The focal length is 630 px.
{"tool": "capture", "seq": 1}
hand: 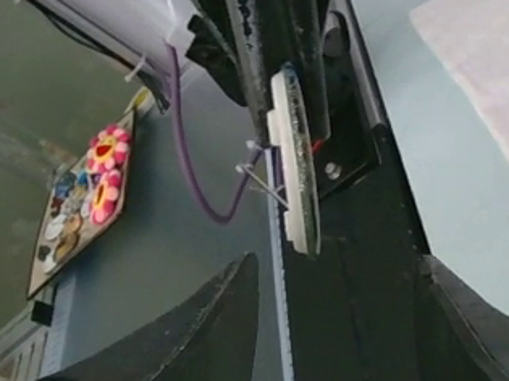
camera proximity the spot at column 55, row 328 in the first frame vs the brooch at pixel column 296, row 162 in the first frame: The brooch at pixel column 296, row 162 in the first frame
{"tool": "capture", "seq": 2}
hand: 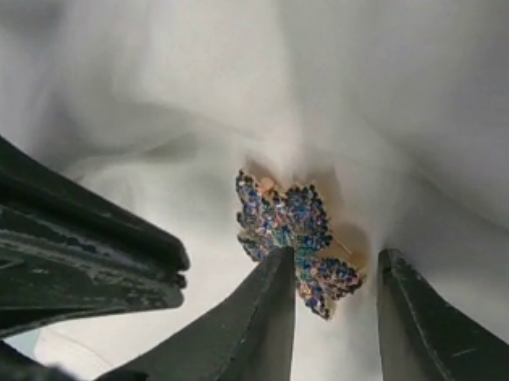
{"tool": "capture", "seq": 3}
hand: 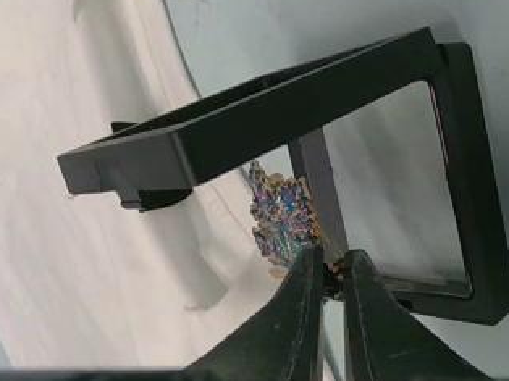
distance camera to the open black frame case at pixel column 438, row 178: 15.7 cm
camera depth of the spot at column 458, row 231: 14.8 cm
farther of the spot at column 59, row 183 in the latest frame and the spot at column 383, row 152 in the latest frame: The spot at column 59, row 183 in the latest frame
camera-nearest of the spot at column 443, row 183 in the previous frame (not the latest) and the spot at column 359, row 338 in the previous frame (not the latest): The spot at column 443, row 183 in the previous frame (not the latest)
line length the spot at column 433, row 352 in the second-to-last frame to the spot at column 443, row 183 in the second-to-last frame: 5.3 cm
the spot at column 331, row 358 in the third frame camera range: 9.0 cm
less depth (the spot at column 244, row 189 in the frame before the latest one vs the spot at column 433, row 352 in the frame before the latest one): The spot at column 433, row 352 in the frame before the latest one
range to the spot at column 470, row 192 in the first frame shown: 40.2 cm
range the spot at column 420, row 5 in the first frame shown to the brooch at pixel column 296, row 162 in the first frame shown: 46.3 cm
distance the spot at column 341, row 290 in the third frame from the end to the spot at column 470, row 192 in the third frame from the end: 11.5 cm
